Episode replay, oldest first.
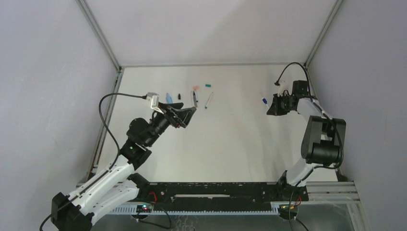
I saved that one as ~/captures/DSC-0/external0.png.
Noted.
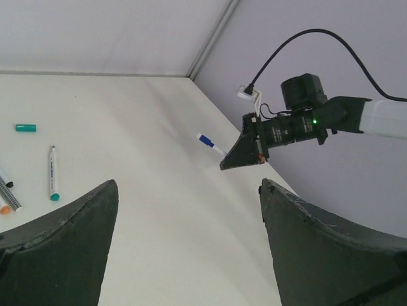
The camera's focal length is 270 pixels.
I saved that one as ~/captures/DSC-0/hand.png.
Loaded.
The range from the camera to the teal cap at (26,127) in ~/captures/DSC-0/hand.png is 45.8 centimeters.
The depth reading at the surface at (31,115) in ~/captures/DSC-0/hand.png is 49.0 centimeters.
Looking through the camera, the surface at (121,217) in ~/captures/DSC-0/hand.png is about 44.4 centimeters away.
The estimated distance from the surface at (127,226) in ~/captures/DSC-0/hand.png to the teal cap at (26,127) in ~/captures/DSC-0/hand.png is 24.7 centimeters.
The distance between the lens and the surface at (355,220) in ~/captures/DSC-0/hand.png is 76.3 centimeters.
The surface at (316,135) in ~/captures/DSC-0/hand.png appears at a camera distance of 50.5 centimeters.
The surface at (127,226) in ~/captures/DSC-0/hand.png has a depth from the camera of 43.8 centimeters.
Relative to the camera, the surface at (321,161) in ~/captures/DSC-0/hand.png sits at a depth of 79.1 centimeters.
